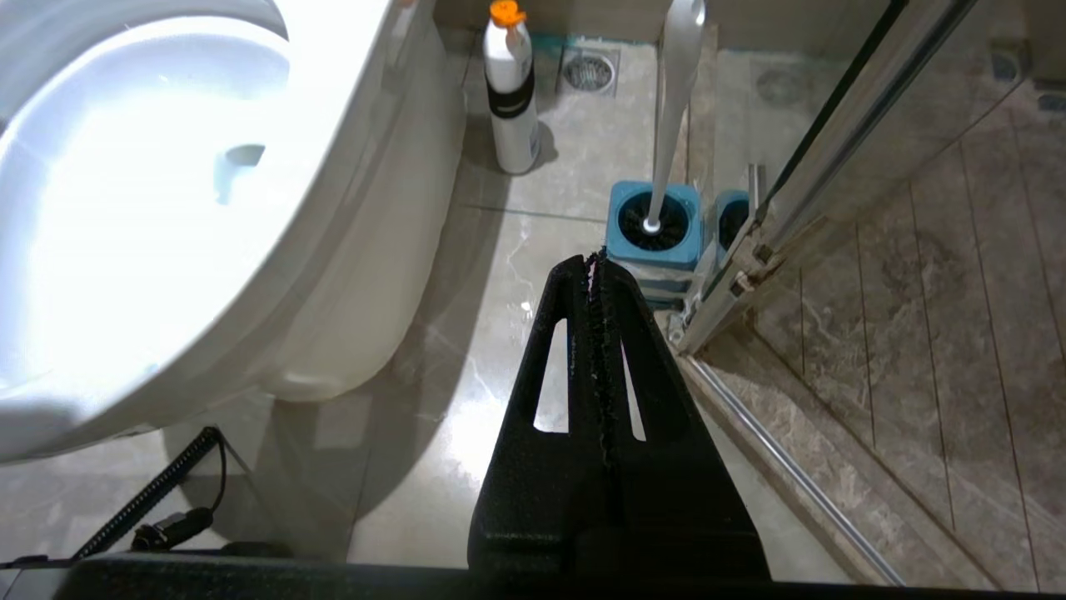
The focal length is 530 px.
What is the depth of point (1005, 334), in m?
0.691
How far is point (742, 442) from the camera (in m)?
0.647
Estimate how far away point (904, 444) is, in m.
0.641
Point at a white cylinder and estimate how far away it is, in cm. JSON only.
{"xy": [509, 47], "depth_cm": 61.9}
